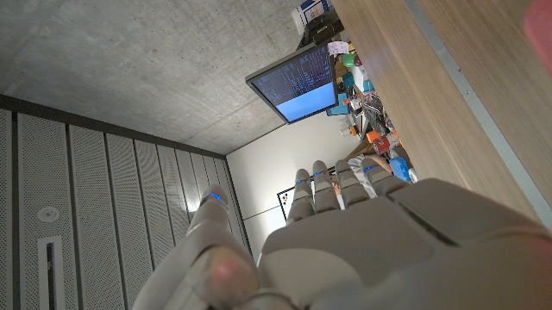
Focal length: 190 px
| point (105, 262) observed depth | 1120 mm |
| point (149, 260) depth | 1343 mm |
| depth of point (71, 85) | 1071 mm |
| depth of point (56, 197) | 1030 mm |
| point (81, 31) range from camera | 861 mm |
